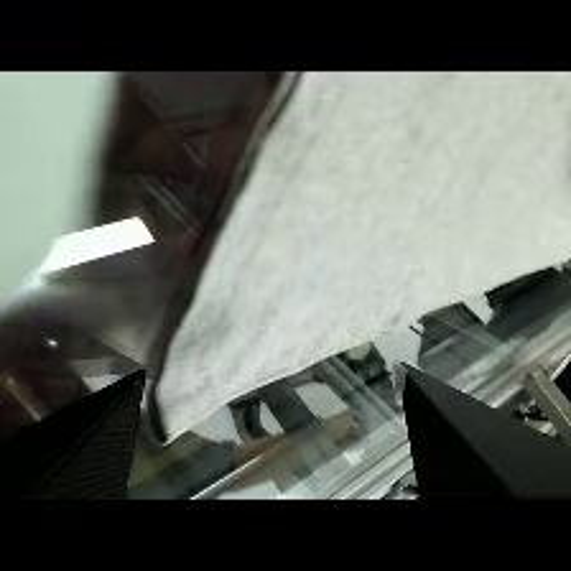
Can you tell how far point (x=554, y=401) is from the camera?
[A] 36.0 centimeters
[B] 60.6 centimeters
[B] 60.6 centimeters
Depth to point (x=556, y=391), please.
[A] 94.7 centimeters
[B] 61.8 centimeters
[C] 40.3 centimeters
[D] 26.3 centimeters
[B] 61.8 centimeters
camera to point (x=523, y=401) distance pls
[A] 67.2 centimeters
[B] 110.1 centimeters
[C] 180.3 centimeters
[A] 67.2 centimeters
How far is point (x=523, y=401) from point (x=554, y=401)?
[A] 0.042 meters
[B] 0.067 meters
[B] 0.067 meters
